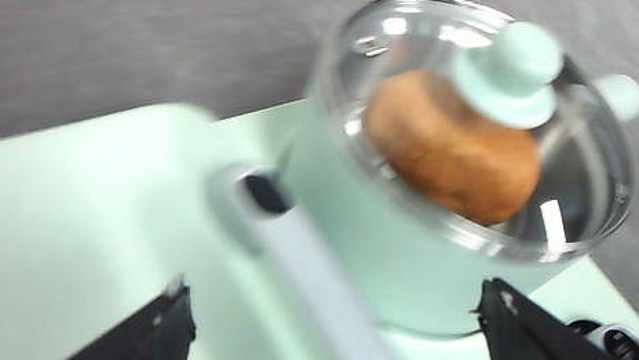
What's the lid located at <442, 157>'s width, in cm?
9.9
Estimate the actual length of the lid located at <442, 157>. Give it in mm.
161
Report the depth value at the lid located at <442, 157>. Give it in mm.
292
